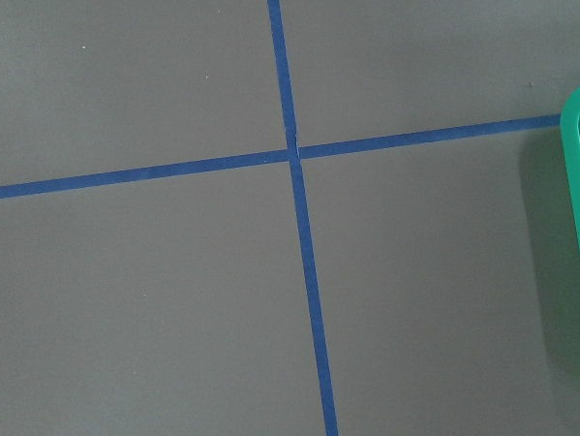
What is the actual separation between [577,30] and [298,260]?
1.005 feet

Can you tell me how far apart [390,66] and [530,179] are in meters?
0.150

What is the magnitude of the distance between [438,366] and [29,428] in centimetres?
34.0

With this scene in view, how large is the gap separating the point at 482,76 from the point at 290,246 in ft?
0.707

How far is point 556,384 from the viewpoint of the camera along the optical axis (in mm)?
372

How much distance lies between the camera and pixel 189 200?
0.372m

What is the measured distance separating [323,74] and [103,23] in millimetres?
189

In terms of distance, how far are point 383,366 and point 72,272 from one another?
26.8 centimetres

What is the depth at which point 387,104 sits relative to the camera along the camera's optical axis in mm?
377

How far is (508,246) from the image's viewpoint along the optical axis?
37.5cm

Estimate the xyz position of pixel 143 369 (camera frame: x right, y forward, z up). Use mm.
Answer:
(-120, 367, -124)

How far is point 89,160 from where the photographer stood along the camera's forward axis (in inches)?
14.63

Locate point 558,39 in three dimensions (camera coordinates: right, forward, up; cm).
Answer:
(22.7, 38.1, 15.1)

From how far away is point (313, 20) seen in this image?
378mm

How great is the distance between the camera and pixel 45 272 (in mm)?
368

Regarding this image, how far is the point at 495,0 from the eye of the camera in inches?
15.00

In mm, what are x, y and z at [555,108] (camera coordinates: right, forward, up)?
(223, 379, 93)

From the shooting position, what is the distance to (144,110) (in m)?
0.373
